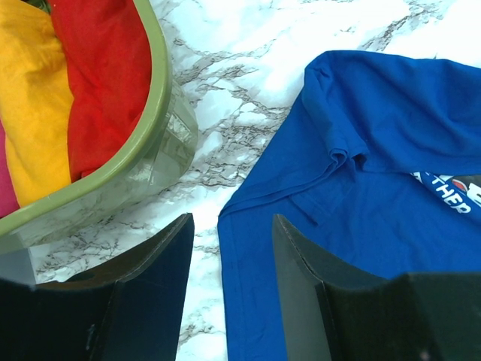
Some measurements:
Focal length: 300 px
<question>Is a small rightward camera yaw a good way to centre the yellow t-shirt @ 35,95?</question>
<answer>No.</answer>
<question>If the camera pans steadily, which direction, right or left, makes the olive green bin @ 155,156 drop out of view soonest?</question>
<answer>Right.</answer>
